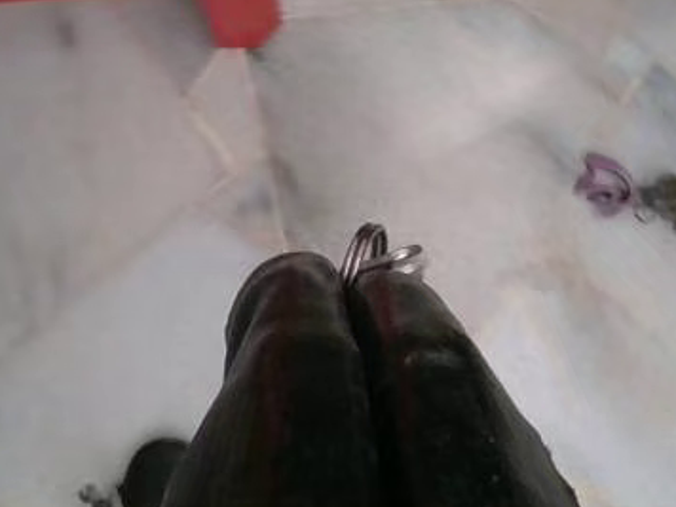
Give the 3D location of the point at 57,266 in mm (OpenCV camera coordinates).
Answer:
(-236, 11, 628)

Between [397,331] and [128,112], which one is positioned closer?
[397,331]

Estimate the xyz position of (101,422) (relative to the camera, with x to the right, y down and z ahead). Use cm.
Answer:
(-19.5, 13.9, 61.9)

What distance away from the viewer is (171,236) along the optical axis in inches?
25.30

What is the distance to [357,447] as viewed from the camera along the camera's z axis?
61 mm

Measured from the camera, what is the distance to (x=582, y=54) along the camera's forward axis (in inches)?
28.12

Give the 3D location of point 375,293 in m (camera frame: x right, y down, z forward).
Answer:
(0.004, 0.004, 0.082)

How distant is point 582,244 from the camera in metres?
0.69

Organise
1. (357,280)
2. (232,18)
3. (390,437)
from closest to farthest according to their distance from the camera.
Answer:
(390,437), (357,280), (232,18)

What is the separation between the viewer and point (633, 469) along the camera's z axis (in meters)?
0.68

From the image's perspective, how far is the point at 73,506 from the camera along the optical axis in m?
0.61

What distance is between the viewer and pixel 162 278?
2.093 feet

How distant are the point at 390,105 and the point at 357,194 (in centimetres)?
8.6

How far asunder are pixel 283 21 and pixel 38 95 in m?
0.22

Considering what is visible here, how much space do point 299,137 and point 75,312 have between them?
0.791ft

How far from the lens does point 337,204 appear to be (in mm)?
665

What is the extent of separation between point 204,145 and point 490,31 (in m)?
0.28

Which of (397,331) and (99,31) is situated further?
(99,31)

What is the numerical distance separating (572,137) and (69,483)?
0.53 m

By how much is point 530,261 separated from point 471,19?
225 mm

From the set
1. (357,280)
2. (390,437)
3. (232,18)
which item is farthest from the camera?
(232,18)

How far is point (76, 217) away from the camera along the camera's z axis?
635 millimetres

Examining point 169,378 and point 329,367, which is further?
point 169,378
